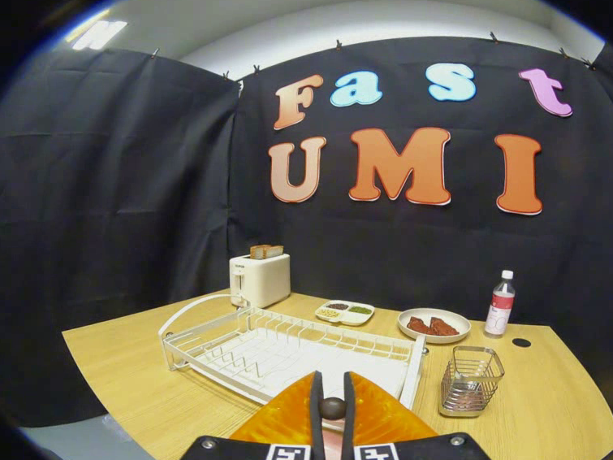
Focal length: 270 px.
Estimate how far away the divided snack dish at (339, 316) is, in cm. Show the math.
Real size ~ 15.8 cm
Opposite edges: (316, 308), (371, 316)
Size in the image = sqrt((371 - 316)**2 + (316 - 308)**2) = 56 px
Depth = focal length * real size / size in the image = 270 * 15.8 / 56 = 76.2 cm
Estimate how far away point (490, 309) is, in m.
0.582
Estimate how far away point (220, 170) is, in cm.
112.1
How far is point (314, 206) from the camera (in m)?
0.980
